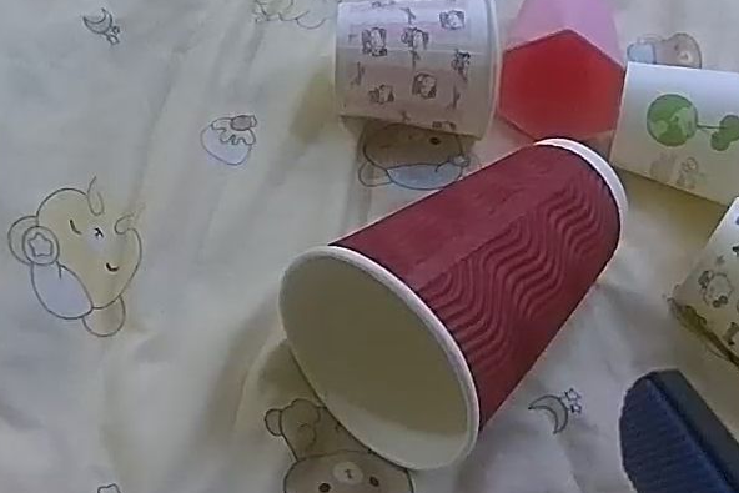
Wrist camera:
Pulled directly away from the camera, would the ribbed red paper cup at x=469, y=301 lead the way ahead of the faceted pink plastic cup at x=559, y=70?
No.

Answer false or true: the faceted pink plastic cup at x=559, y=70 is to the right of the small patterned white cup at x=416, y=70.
True.

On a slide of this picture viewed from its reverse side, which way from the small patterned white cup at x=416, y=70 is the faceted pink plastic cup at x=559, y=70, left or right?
Left.

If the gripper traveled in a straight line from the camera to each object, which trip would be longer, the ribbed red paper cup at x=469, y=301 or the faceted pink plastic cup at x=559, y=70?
The faceted pink plastic cup.

